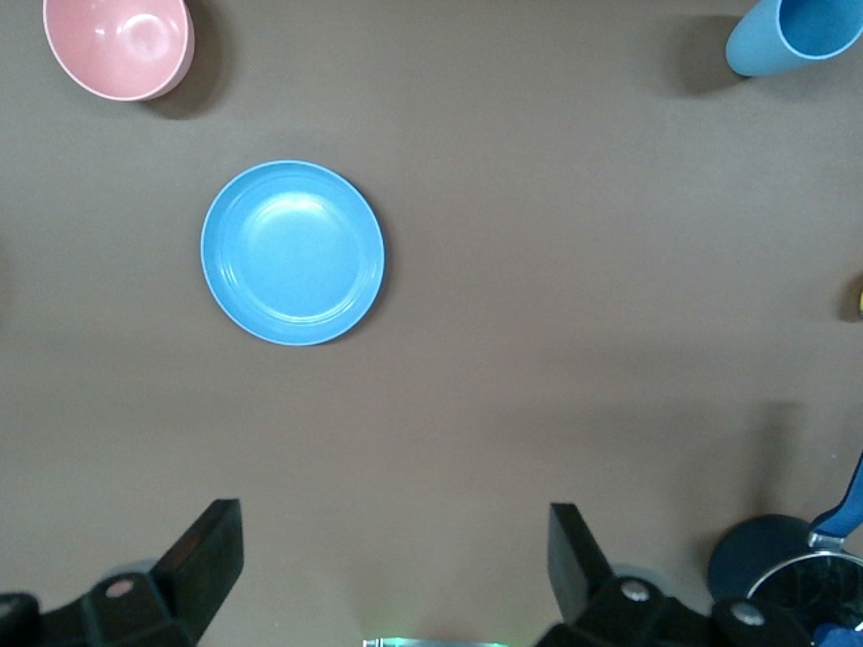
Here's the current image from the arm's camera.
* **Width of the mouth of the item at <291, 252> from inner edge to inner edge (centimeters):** 18.6
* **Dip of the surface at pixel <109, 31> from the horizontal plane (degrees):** 21
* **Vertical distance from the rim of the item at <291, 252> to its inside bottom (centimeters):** 1.6
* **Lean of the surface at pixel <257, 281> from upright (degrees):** 89
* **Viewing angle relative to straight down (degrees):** 12
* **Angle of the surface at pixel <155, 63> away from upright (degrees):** 80
